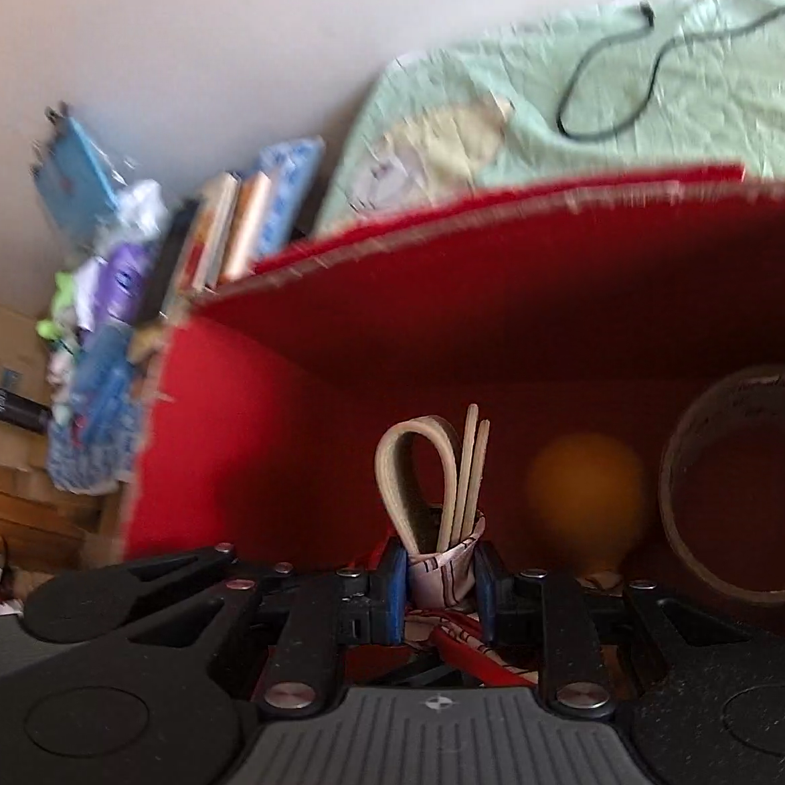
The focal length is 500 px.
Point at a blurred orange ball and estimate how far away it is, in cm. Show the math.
Location: (585, 502)
Edges: (558, 557), (617, 439)
Size in pixels = √((617 − 558)² + (557 − 439)²) = 132 px
Real size ≈ 5.0 cm
Distance from the camera = focal length × real size / size in pixels = 500 × 5.0 / 132 = 18.9 cm
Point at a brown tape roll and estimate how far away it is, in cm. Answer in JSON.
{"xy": [768, 482], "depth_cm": 18.4}
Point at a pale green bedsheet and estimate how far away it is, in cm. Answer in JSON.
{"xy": [740, 108], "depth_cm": 23.9}
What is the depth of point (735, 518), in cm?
18.8
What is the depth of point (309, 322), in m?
0.218
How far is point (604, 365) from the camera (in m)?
0.217
